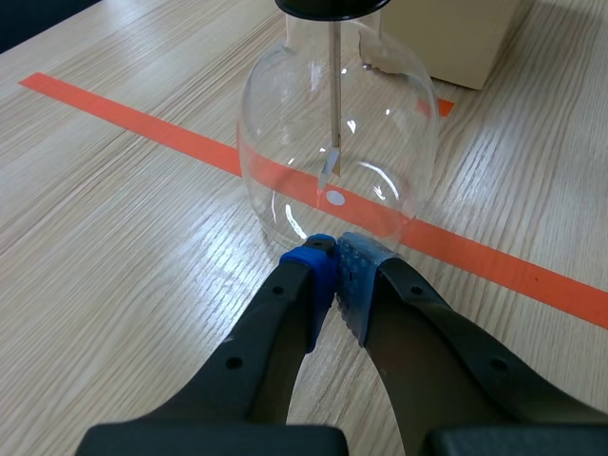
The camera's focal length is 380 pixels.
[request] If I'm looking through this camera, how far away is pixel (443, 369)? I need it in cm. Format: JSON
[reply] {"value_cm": 8.5}
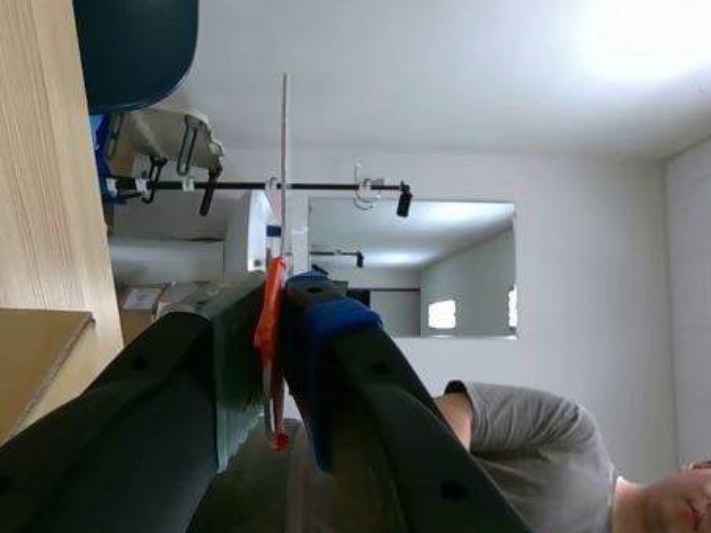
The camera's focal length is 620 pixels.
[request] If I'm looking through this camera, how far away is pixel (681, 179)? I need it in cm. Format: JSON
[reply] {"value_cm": 242.4}
